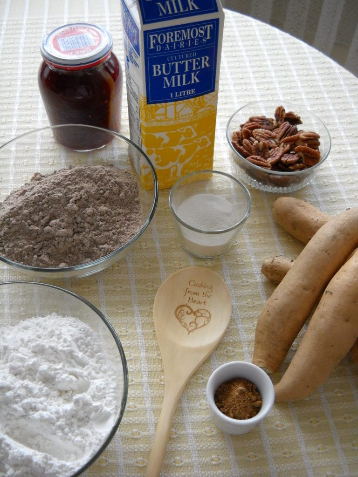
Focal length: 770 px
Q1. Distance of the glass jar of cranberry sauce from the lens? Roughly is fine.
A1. Approximately 73 cm

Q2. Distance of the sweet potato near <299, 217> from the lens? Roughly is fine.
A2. Approximately 72 cm

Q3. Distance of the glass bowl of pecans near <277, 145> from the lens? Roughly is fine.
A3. Approximately 76 cm

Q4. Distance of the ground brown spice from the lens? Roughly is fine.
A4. Approximately 61 cm

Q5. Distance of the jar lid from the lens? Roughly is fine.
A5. Approximately 73 cm

